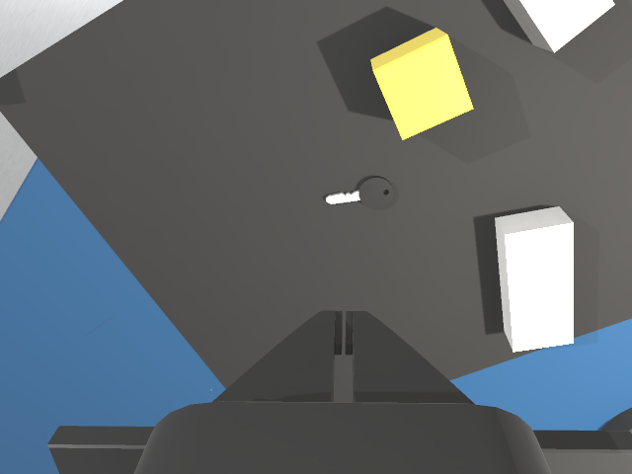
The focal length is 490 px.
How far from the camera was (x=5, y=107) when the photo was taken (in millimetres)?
327

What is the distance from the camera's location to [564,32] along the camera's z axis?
250 millimetres

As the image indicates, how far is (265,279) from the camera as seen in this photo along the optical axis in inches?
14.77

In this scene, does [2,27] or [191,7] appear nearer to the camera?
[191,7]

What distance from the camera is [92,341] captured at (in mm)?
416

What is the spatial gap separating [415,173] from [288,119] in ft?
0.297

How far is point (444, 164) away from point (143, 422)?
35.1cm

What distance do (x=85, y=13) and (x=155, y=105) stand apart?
0.807m

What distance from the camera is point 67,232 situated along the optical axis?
0.368 m

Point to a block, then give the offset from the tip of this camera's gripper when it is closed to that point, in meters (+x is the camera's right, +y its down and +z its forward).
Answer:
(422, 83), offset (0.048, -0.108, 0.099)

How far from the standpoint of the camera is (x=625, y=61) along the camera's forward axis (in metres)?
0.285

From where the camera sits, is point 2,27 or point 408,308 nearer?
point 408,308

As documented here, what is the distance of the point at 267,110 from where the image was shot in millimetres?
315

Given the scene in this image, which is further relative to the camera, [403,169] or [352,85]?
[403,169]

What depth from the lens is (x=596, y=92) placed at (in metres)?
0.295

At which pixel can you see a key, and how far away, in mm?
(366, 194), 333 mm

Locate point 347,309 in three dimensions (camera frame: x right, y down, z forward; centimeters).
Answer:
(2.5, 5.7, 38.3)

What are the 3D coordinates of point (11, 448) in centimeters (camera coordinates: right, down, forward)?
(-28.9, 20.2, 48.5)

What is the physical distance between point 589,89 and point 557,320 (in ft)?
0.520
